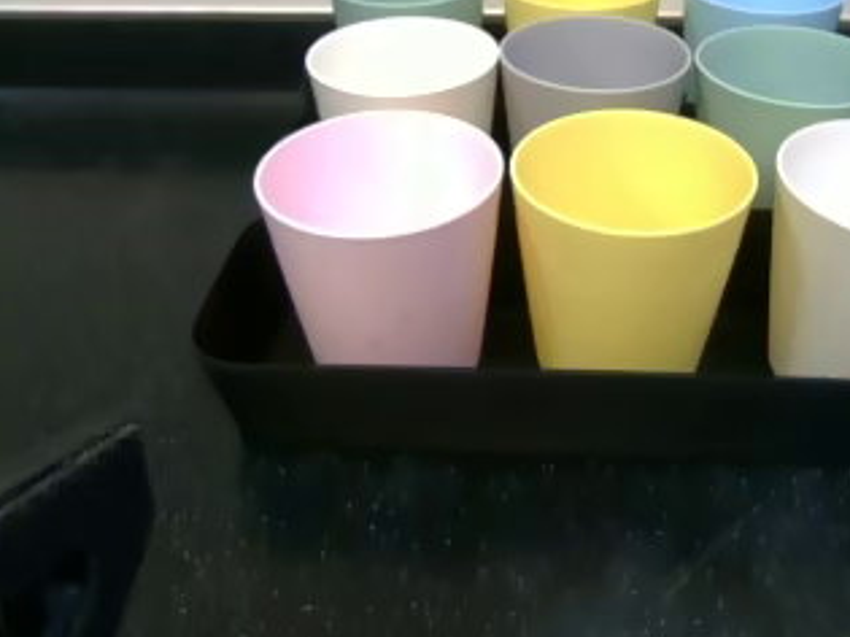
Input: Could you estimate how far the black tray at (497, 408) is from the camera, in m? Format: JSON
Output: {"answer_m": 0.28}
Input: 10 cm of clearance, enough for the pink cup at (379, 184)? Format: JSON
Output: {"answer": true}
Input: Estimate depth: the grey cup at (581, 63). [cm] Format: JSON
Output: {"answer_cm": 40}
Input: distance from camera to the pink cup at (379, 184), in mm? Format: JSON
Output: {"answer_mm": 306}
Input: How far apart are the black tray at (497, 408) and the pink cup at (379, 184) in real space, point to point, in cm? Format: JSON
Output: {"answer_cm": 9}
